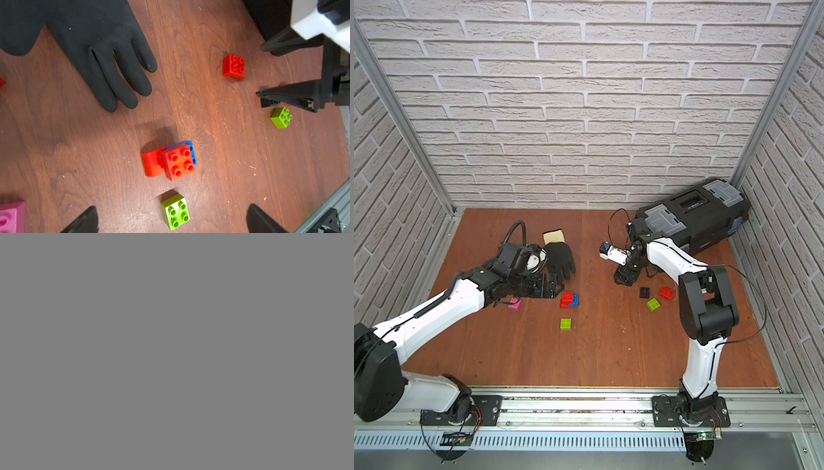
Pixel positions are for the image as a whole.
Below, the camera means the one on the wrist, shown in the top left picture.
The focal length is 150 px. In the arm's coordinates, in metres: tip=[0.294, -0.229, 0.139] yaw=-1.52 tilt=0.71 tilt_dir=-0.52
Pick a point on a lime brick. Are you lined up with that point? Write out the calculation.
Lime brick: pixel (175, 211)
Where the gripper would land, going straight down: (135, 171)
Offset right in the image ≈ 0.050 m
Offset up in the image ≈ -0.051 m
Image right, in the arm's axes = (cos(yaw), sin(yaw)) = (cos(-1.52), sin(-1.52)) = (0.051, -0.999)
Image up, in the arm's axes = (-sin(yaw), cos(yaw)) = (0.999, 0.051)
Move = offset right × image right + offset up × image up = 0.050 × (0.051, -0.999) + (-0.051) × (0.999, 0.051) = (-0.048, -0.053) m
New position = tip + move = (0.294, -0.229) + (-0.048, -0.053) = (0.246, -0.282) m
Length of the move = √((-0.048)² + (-0.053)²) = 0.072 m
Lined up (within 0.02 m)? 0.072 ≥ 0.02, so no
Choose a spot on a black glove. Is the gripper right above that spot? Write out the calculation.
Black glove: pixel (78, 38)
Where the gripper would land, going straight down: (135, 171)
Offset right in the image ≈ -0.074 m
Offset up in the image ≈ 0.149 m
Image right, in the arm's axes = (cos(yaw), sin(yaw)) = (cos(-1.52), sin(-1.52)) = (0.051, -0.999)
Image up, in the arm's axes = (-sin(yaw), cos(yaw)) = (0.999, 0.051)
Move = offset right × image right + offset up × image up = -0.074 × (0.051, -0.999) + 0.149 × (0.999, 0.051) = (0.145, 0.082) m
New position = tip + move = (0.294, -0.229) + (0.145, 0.082) = (0.439, -0.147) m
Length of the move = √(0.145² + 0.082²) = 0.167 m
Lined up (within 0.02 m)? 0.167 ≥ 0.02, so no
